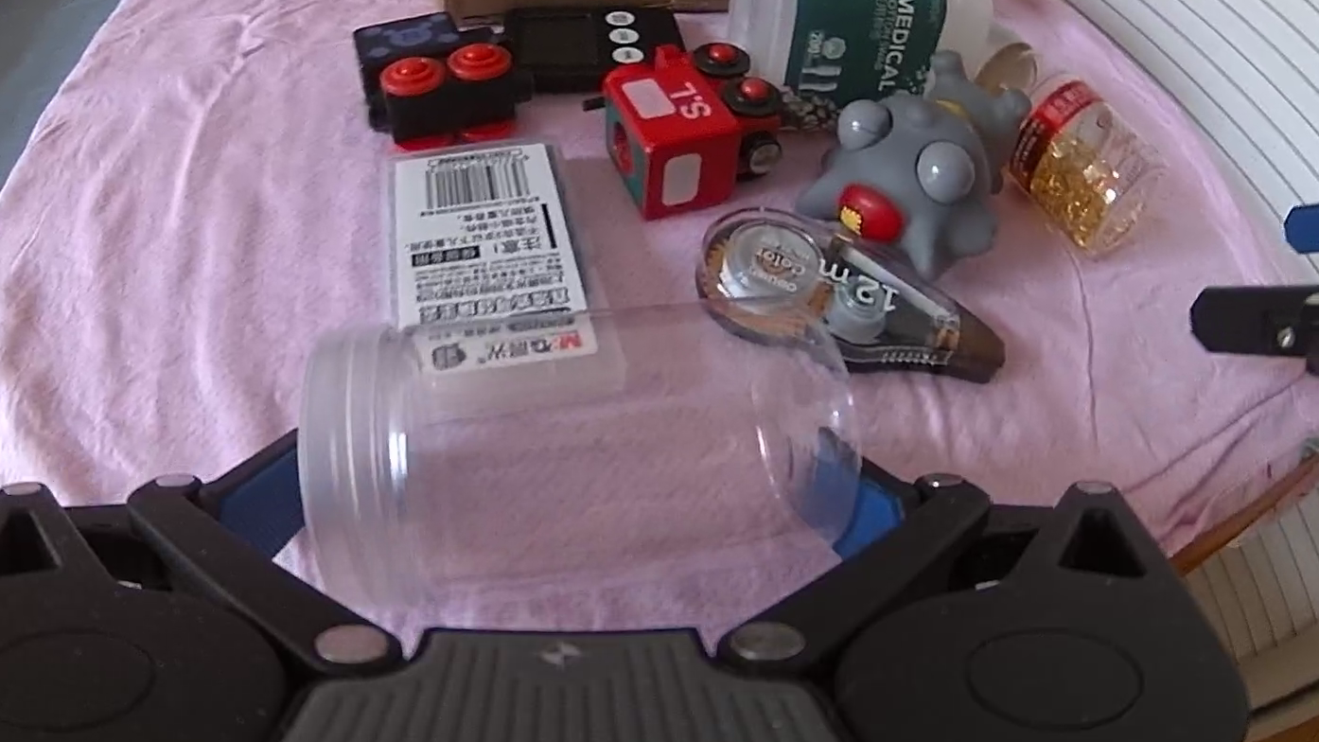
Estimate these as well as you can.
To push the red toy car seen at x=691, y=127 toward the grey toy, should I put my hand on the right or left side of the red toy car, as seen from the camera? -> left
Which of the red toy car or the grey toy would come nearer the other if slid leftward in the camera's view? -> the grey toy
